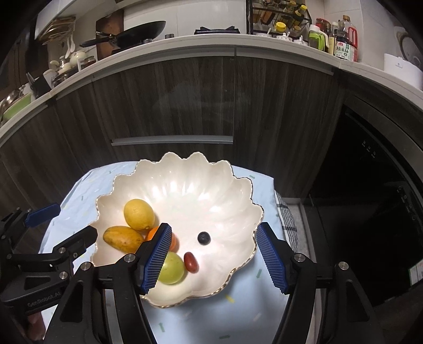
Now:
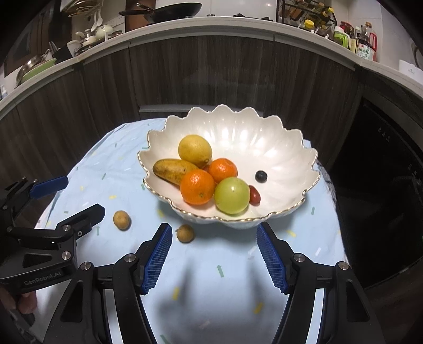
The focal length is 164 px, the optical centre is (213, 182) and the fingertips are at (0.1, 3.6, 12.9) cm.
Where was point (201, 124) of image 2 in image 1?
[149, 179]
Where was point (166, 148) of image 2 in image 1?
[115, 213]
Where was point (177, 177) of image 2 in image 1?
[121, 248]
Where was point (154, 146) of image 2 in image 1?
[103, 214]
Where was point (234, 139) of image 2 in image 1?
[184, 190]
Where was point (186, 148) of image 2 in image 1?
[127, 217]
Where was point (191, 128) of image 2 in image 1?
[140, 184]
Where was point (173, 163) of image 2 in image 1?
[116, 235]
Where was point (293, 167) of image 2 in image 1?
[239, 227]
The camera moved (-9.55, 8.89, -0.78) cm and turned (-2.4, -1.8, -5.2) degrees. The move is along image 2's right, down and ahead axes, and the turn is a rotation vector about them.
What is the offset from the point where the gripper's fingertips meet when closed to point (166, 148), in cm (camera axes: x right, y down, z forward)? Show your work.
Match in image 1: (115, 213)
Lens distortion: too large to triangulate
Estimated depth ≈ 28.6 cm
Right of the camera ≈ -8.6 cm
Down from the camera ≈ -6.2 cm
Offset = (right, down, depth) − fingertips = (-8.6, -6.2, 28.6) − (0.1, 3.6, 12.9) = (-8.7, -9.8, 15.7) cm
Between the fingers? no
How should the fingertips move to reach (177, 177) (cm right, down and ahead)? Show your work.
Match in image 1: (121, 248)
Lens distortion: too large to triangulate
Estimated depth ≈ 22.8 cm
Right of the camera ≈ -5.2 cm
Down from the camera ≈ -0.8 cm
Offset = (right, down, depth) − fingertips = (-5.2, -0.8, 22.8) − (0.1, 3.6, 12.9) = (-5.3, -4.4, 9.9) cm
Between the fingers? no
